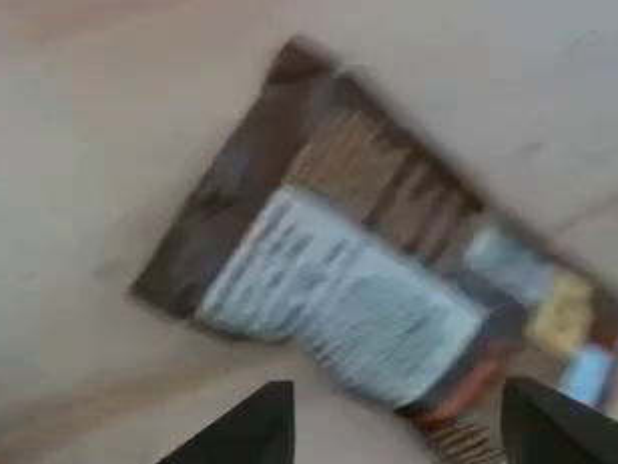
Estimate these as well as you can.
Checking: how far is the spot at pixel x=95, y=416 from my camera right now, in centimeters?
approx. 16.8 cm
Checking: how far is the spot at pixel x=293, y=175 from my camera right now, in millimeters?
approx. 160 mm
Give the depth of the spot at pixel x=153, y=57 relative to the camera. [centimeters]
approx. 16.3 cm
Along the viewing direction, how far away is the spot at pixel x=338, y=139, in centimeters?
approx. 16.3 cm
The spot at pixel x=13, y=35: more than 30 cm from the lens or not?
no
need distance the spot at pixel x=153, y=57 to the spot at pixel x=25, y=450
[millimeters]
approx. 104 mm
